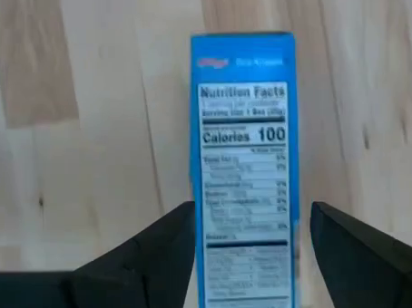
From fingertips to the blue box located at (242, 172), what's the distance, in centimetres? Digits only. 2.2
